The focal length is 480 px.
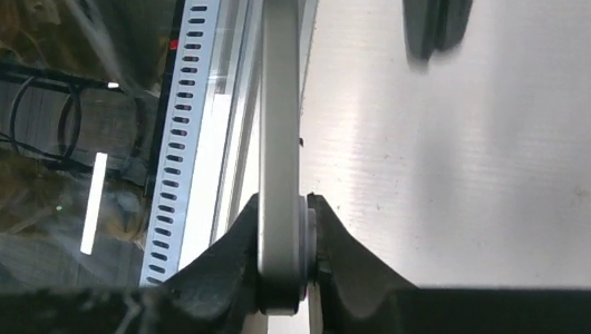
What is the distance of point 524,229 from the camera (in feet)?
0.963

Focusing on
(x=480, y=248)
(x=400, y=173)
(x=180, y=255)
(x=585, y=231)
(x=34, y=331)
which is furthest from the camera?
(x=180, y=255)

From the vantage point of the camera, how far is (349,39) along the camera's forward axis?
347mm

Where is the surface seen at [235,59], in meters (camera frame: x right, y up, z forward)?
(-0.049, 0.088, 0.390)

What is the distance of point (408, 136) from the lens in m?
0.326

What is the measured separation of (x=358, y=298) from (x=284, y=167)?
0.032m

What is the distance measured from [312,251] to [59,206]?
1.722 feet

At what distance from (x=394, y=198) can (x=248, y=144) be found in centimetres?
12.5

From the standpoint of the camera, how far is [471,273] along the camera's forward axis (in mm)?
306

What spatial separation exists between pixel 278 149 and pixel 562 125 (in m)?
0.251

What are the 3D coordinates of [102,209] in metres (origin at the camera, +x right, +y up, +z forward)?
(-0.208, -0.046, 0.517)

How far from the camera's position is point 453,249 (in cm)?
31.1

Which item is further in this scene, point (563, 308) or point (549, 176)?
point (549, 176)

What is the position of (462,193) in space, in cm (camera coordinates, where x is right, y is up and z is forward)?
(10.7, -1.7, 31.0)

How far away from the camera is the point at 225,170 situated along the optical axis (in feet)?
1.285

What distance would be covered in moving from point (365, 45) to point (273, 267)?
0.276 metres

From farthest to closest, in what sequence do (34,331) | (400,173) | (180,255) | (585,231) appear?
(180,255) → (400,173) → (585,231) → (34,331)

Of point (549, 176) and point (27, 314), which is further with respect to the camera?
point (549, 176)

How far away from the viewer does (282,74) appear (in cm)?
10.0

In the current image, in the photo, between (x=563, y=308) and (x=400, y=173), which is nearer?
(x=563, y=308)

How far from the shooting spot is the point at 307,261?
0.100 meters

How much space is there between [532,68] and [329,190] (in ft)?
0.508

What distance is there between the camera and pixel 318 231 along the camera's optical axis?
0.112 m
